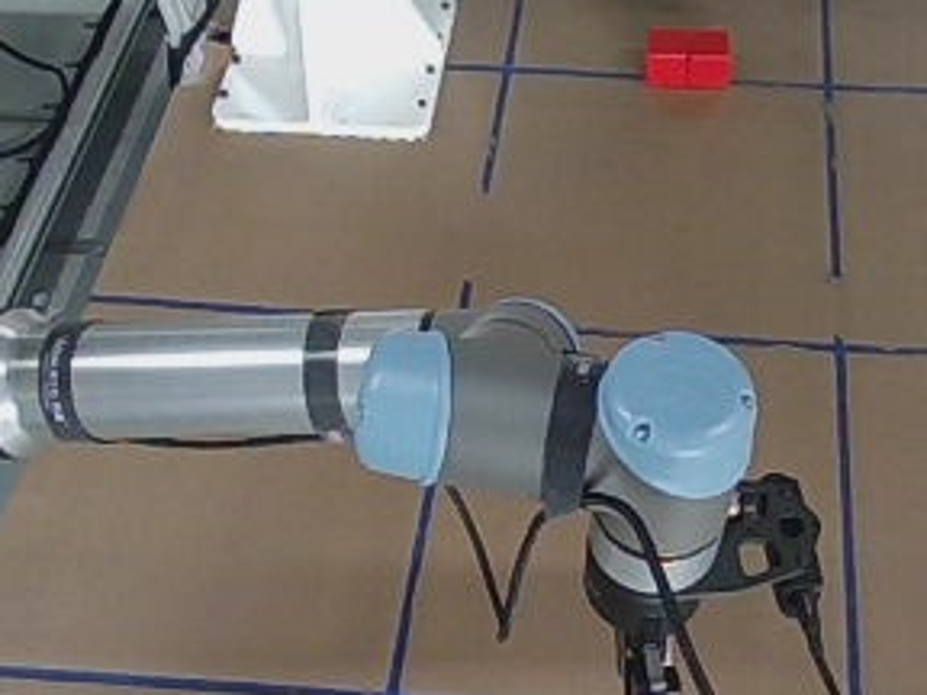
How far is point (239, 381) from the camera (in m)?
0.708
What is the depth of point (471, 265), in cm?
130.2
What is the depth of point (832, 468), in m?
1.156
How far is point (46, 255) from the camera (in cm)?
232.3
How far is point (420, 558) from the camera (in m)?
1.100
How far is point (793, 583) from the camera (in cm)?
68.5
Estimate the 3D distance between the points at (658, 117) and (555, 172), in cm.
15.5
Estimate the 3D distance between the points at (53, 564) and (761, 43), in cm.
101.0
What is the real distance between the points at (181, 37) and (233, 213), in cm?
25.9
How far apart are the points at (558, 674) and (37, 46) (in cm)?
218.2
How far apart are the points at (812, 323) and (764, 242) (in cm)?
11.7
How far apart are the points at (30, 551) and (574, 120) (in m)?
0.757
